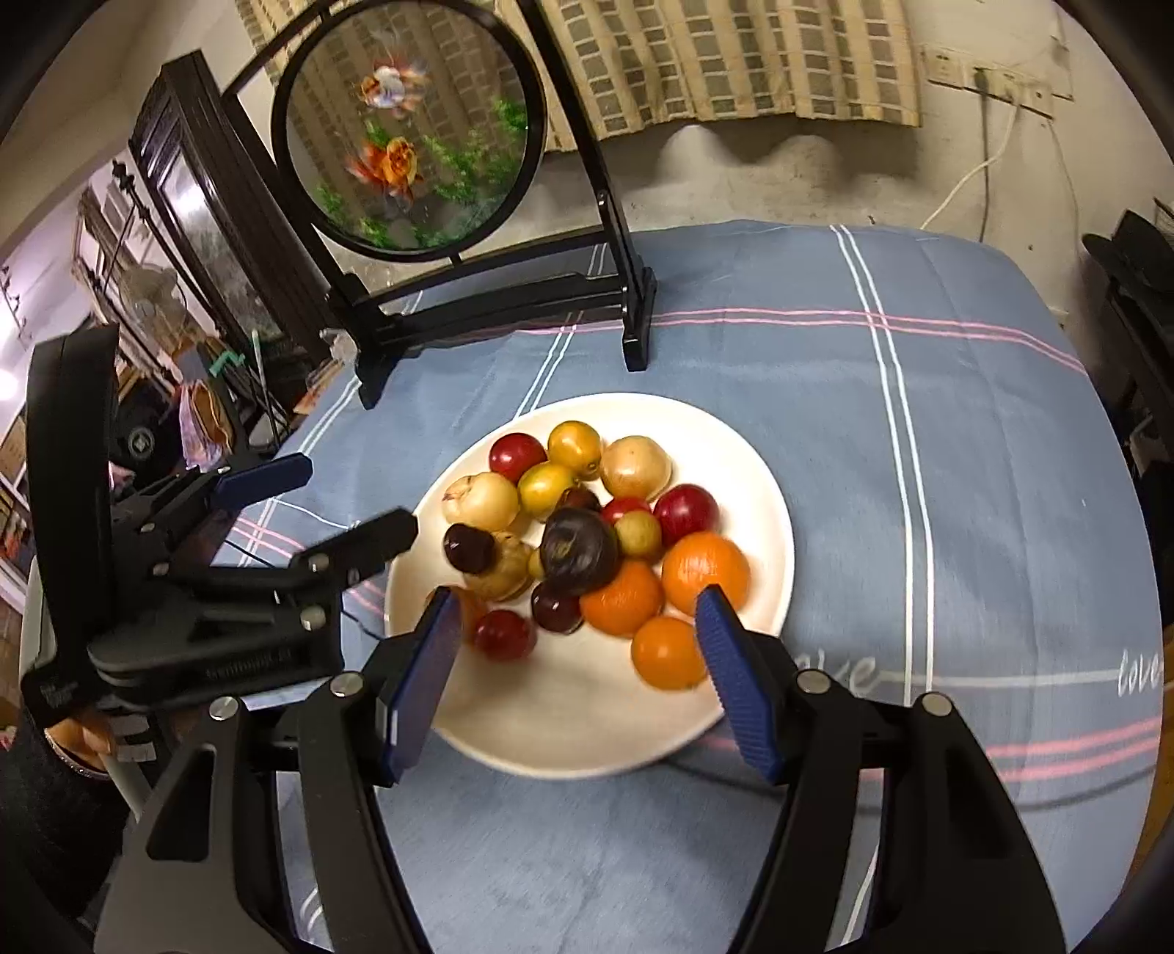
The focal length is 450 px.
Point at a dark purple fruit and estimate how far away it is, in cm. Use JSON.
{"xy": [556, 610], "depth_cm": 24.5}
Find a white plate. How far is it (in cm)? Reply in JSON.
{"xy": [572, 710], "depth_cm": 22.5}
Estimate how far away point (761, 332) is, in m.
0.350
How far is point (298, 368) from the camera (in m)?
1.456
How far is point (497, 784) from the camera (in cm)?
21.4
